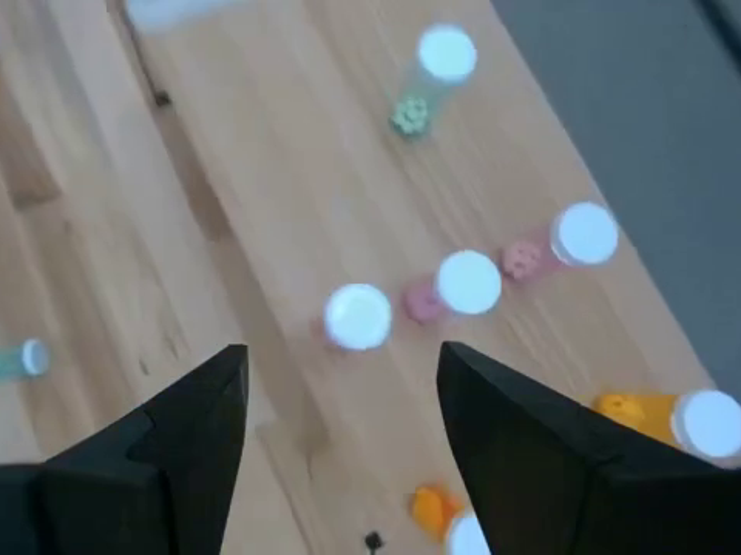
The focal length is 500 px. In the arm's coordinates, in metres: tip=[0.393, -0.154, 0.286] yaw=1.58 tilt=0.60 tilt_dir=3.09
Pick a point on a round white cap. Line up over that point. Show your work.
Round white cap: at (448, 51)
Going straight down, the gripper lands at: (308, 385)
Error right in the picture ≈ 0.058 m
Error up in the picture ≈ 0.142 m
Picture right, in the arm's axes = (cos(yaw), sin(yaw)) = (cos(1.58), sin(1.58)) = (-0.009, 1.000)
Picture up, in the arm's axes = (-sin(yaw), cos(yaw)) = (-1.000, -0.009)
Move = error right × picture right + error up × picture up = 0.058 × (-0.009, 1.000) + 0.142 × (-1.000, -0.009) = (-0.143, 0.057) m
Goal = tip + move = (0.393, -0.154) + (-0.143, 0.057) = (0.250, -0.097) m
Length of the move = √((-0.143)² + 0.057²) = 0.154 m
Lined up before moving (within 0.02 m)? 0.154 ≥ 0.02, so no
